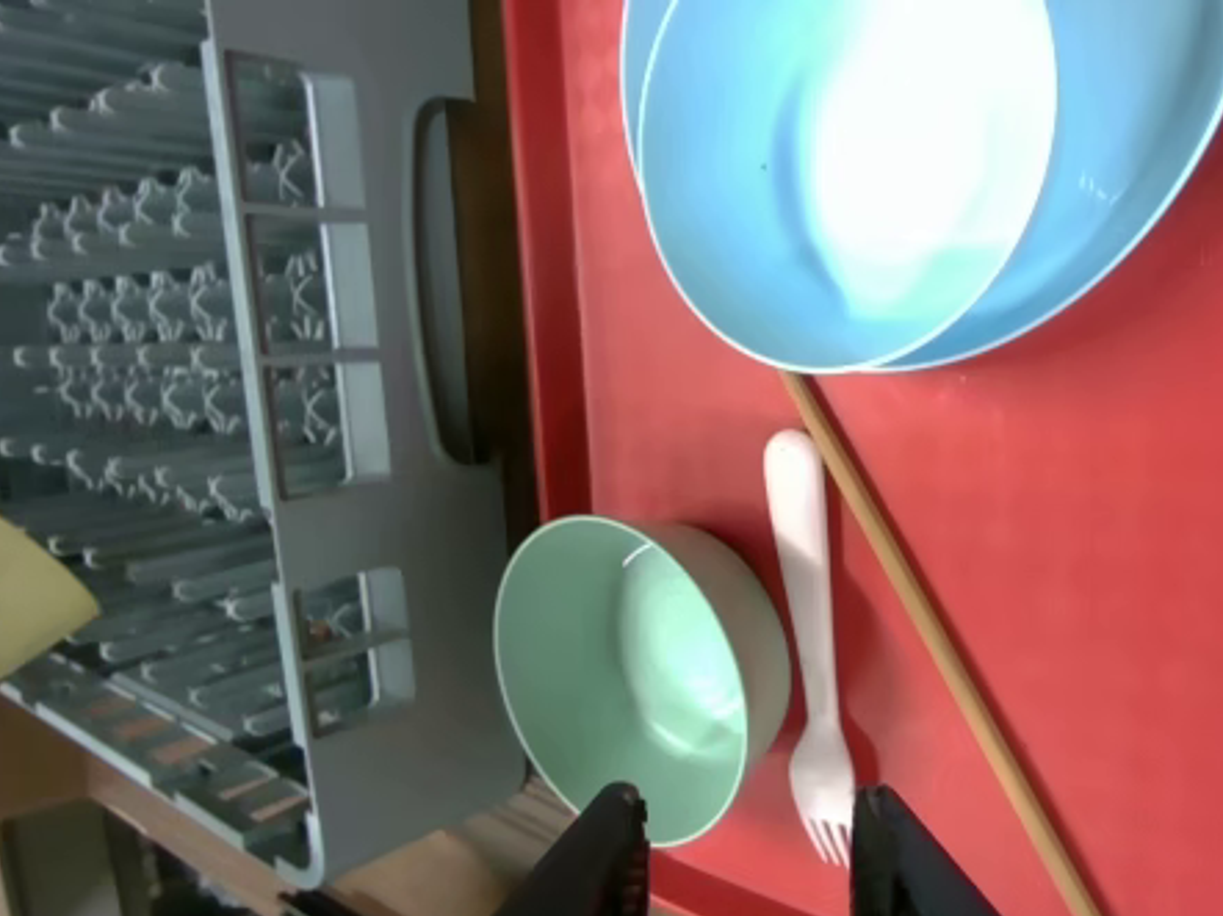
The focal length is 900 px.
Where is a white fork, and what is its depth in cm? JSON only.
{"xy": [789, 460], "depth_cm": 29.7}
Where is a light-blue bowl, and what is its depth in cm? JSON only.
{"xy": [850, 114], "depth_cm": 26.8}
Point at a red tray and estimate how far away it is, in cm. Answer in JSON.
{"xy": [1193, 485], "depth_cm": 23.5}
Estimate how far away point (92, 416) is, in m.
0.588
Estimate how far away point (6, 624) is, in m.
0.373
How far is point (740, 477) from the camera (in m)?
0.322
